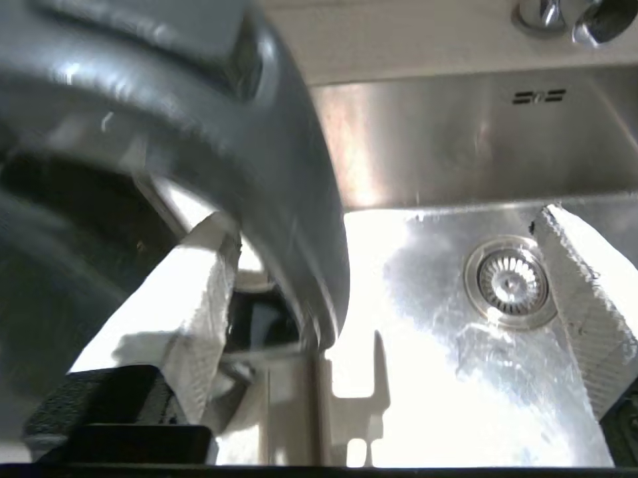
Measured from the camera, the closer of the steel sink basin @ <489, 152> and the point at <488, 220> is the steel sink basin @ <489, 152>.
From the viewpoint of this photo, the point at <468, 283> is 0.483 m away.
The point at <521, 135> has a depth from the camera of 0.411 m.
